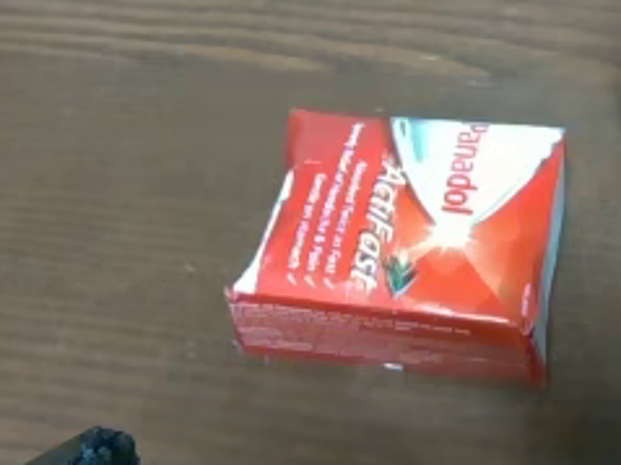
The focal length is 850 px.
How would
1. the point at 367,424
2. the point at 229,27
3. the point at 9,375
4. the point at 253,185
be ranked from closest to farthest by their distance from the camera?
1. the point at 367,424
2. the point at 9,375
3. the point at 253,185
4. the point at 229,27

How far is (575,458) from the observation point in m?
0.215

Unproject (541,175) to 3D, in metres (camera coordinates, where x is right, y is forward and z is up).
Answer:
(0.065, 0.232, 0.016)

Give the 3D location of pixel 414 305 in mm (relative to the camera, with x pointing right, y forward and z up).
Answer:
(27, 217, -18)

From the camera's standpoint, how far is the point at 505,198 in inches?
8.99

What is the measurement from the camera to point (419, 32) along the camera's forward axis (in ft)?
1.074

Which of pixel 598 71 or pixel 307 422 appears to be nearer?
pixel 307 422

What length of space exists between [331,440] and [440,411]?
30 mm

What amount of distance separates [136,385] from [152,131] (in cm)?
10.1

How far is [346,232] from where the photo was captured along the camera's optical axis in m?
0.231

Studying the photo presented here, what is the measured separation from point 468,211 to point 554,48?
0.114m

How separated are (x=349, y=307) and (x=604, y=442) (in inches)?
2.99

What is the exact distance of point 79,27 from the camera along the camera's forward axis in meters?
0.365

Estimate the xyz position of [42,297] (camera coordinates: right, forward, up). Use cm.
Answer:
(-7.8, 28.4, -1.9)

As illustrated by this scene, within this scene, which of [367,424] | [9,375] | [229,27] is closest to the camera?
[367,424]

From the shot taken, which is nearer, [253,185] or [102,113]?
[253,185]

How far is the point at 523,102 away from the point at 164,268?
0.434 feet

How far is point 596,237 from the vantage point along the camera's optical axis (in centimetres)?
25.4

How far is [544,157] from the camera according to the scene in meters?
0.235

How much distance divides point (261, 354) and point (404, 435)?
49mm

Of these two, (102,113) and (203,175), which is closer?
(203,175)

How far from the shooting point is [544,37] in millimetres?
312

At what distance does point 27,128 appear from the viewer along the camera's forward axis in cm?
33.3
